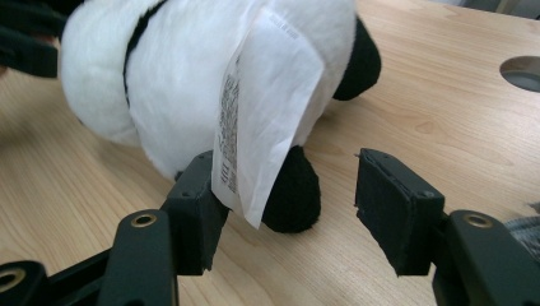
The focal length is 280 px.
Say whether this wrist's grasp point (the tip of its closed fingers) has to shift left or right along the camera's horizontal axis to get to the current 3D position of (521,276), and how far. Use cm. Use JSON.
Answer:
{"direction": "right", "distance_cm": 3.6}

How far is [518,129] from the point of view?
202 mm

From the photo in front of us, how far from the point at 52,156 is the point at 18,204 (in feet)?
0.170

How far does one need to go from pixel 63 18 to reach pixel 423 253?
1.011 feet

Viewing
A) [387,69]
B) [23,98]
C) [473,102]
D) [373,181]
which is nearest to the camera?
[373,181]

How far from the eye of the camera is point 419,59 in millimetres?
266

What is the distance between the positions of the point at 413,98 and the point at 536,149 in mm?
88

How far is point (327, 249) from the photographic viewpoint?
0.563 feet

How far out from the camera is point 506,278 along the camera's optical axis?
0.049 metres

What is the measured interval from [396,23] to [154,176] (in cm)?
30.1

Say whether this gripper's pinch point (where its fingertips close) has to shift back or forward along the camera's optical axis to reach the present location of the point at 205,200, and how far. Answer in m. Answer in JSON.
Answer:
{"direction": "back", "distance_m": 0.039}

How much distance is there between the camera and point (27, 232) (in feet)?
0.705

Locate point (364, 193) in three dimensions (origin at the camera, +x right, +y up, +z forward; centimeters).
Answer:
(3.2, -1.4, 9.4)

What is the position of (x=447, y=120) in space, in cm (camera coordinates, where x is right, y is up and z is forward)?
(14.1, 2.5, 21.7)

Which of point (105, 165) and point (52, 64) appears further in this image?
point (105, 165)

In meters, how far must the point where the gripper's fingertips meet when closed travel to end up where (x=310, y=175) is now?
0.045

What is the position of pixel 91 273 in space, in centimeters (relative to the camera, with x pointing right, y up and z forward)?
(-4.1, -2.8, 6.3)

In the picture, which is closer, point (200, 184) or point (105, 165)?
point (200, 184)

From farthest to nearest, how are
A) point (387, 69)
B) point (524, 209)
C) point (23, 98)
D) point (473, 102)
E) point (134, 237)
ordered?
point (23, 98) → point (387, 69) → point (473, 102) → point (524, 209) → point (134, 237)

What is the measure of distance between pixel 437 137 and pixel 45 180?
0.334 meters

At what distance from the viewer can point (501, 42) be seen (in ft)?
0.862

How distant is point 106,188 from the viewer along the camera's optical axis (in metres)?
0.230

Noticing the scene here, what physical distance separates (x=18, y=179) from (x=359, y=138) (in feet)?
1.007

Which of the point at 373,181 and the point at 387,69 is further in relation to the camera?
the point at 387,69

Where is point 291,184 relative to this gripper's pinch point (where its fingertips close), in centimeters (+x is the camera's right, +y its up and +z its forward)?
(0.3, -1.0, 3.5)

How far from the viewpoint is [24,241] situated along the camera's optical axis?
0.689ft

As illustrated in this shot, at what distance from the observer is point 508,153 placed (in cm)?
19.1
